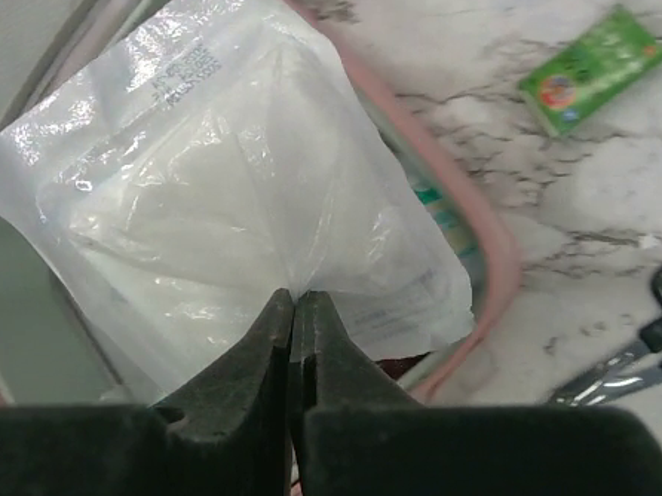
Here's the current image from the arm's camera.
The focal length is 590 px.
The spot at pixel [126, 46] sits 14.2 centimeters from the camera.
Seen from the camera, the spot at pixel [584, 314] lies at a depth of 27.7 centimeters.
The distance of the spot at pixel [58, 138] from the spot at pixel [126, 46] is about 2.8 centimeters.
The spot at pixel [58, 138] lies at roughly 14.2 centimeters from the camera.
The spot at pixel [119, 101] and the spot at pixel [582, 201] differ in depth, and the closer of them is the spot at pixel [119, 101].
Relative to the camera, the spot at pixel [257, 158] sits at a depth of 13.9 centimeters.
The straight-line distance between the spot at pixel [119, 101] and the spot at pixel [257, 158] is 3.8 centimeters.
